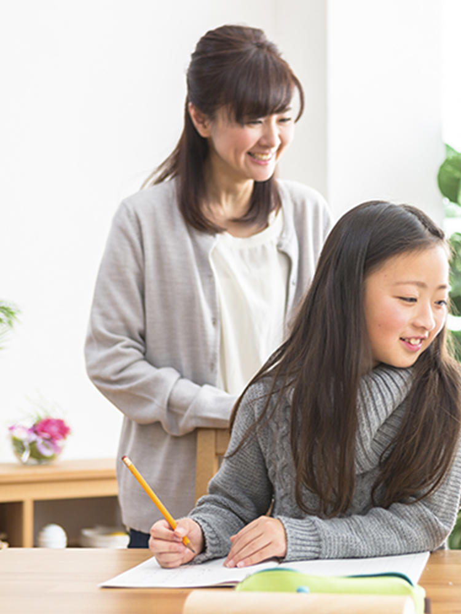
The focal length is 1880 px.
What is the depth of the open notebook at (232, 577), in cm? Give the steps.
Edges: (117, 575), (425, 567)
True span: about 36.3 cm
Span in the image = sqrt((425 - 117)^2 + (575 - 567)^2) = 308 px
Depth = focal length * true span / span in the image = 1880 * 36.3 / 308 = 221.6 cm
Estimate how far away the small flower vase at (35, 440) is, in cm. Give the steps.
Edges: (8, 432), (70, 432)
True span: about 13.1 cm
Span in the image = 70 - 8 = 62 px
Depth = focal length * true span / span in the image = 1880 * 13.1 / 62 = 397.2 cm
